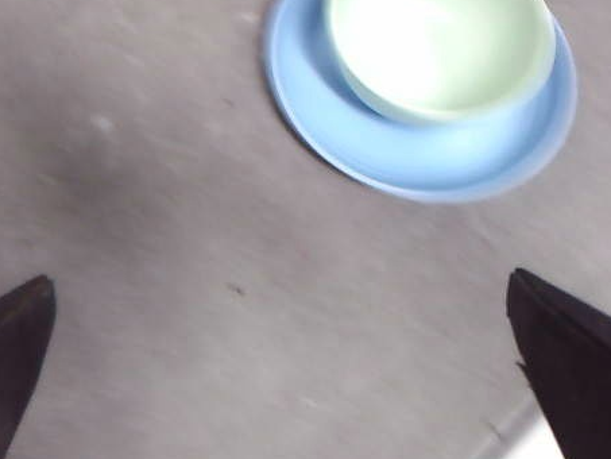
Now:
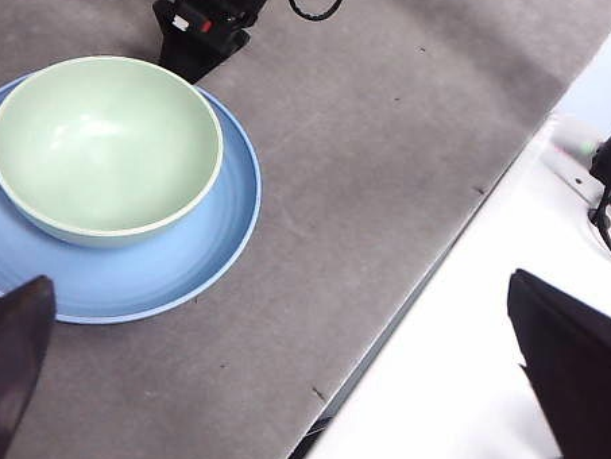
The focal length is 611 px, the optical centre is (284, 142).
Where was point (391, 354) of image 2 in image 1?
hidden
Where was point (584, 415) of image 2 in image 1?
on the gripper
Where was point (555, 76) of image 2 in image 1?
out of view
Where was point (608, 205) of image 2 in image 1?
out of view
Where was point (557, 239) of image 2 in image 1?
out of view
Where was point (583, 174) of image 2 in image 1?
out of view
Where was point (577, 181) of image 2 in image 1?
out of view
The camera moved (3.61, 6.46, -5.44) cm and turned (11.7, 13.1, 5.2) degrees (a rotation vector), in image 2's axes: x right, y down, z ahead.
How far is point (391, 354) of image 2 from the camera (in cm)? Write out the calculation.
In image 1: hidden, so can't triangulate
Depth: about 39.6 cm
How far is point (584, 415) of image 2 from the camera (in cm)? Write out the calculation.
In image 1: it moves with the camera, so can't triangulate
Depth: about 9.5 cm
